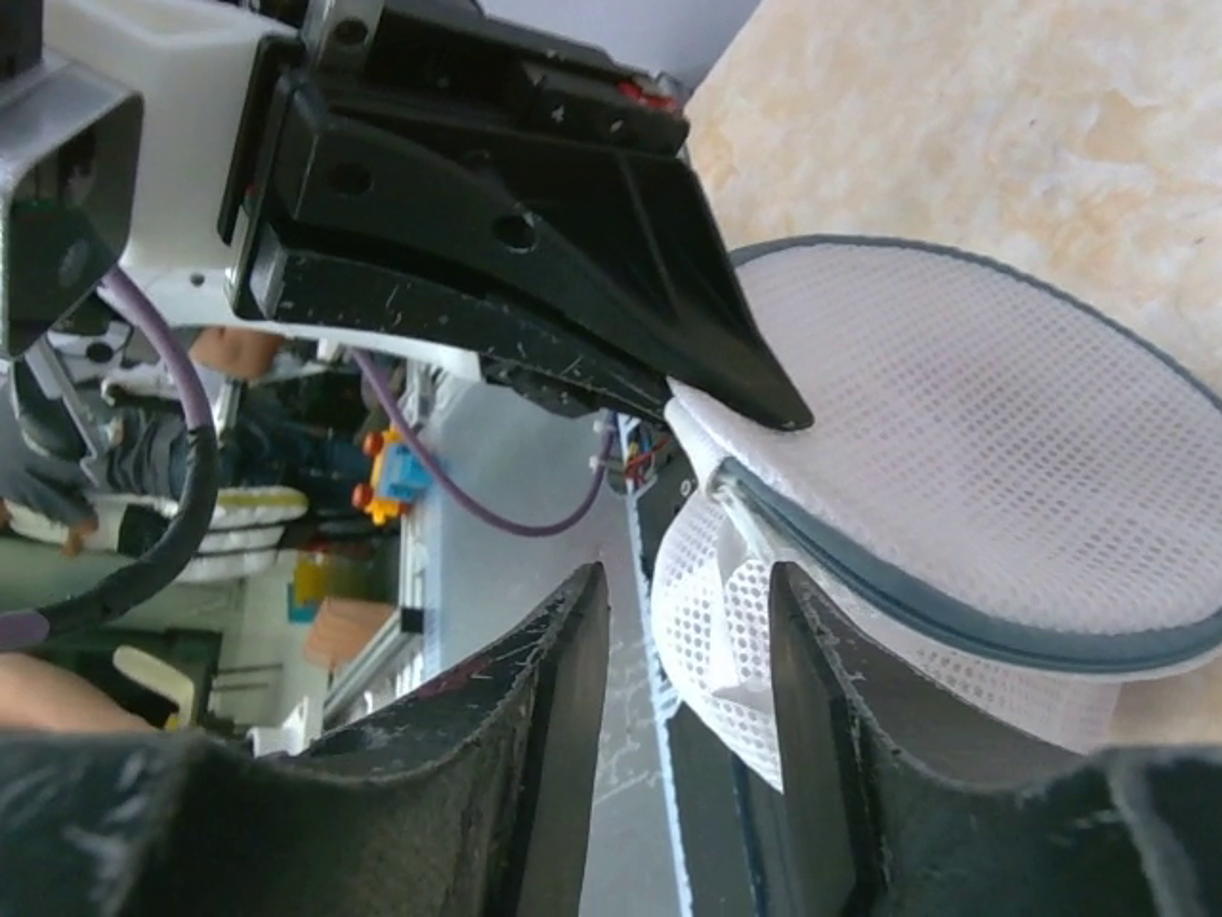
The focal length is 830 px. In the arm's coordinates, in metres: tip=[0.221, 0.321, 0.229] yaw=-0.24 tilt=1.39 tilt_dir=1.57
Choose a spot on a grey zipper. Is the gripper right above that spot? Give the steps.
Grey zipper: pixel (1047, 640)
Spot straight below the gripper: (1195, 687)
Gap right in the image ≈ 0.030 m, after correcting for the viewing angle (in raw pixels, the point is left of the landing spot)
Gap up in the image ≈ -0.007 m, after correcting for the viewing angle (in raw pixels, the point is above the landing spot)
Image right, in the arm's axes = (cos(yaw), sin(yaw)) = (cos(-0.24), sin(-0.24)) = (0.971, -0.238)
Image up, in the arm's axes = (-sin(yaw), cos(yaw)) = (0.238, 0.971)
Move = gap right * image right + gap up * image up = 0.030 * (0.971, -0.238) + (-0.007) * (0.238, 0.971) = (0.027, -0.014) m
New position = tip + move = (0.221, 0.321) + (0.027, -0.014) = (0.248, 0.307) m
Length of the move = sqrt(0.027^2 + (-0.014)^2) = 0.030 m
Lined up (within 0.02 m)? 0.030 >= 0.02, so no
